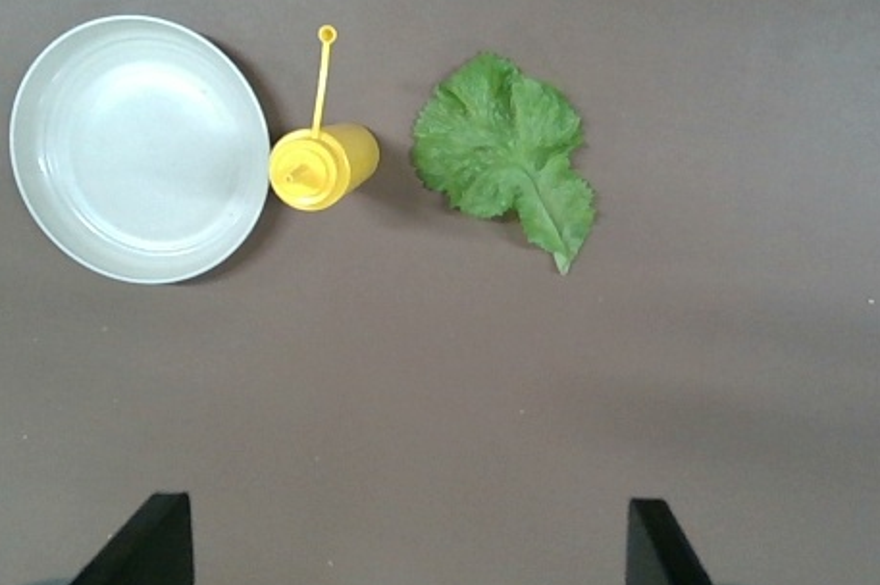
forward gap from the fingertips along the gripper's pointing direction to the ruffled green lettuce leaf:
398 millimeters
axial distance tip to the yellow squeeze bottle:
264 millimeters
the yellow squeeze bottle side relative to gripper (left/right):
left
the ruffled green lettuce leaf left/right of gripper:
right
